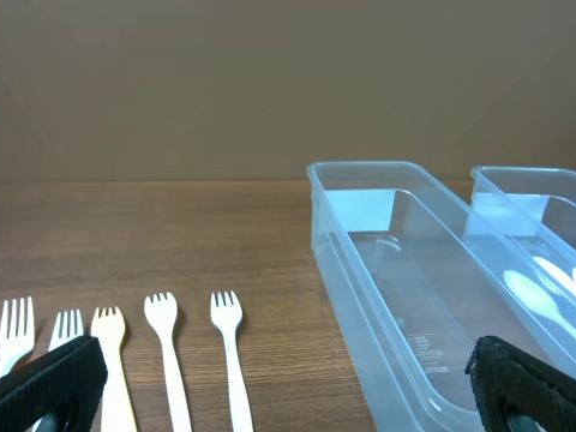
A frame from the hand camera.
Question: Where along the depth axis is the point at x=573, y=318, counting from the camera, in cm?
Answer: 27.1

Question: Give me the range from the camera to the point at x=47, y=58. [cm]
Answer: 51.4

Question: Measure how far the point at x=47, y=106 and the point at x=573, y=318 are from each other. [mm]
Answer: 647

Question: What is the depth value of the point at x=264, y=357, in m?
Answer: 0.320

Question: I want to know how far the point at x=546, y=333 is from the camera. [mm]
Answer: 285

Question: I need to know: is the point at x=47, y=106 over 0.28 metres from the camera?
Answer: Yep.

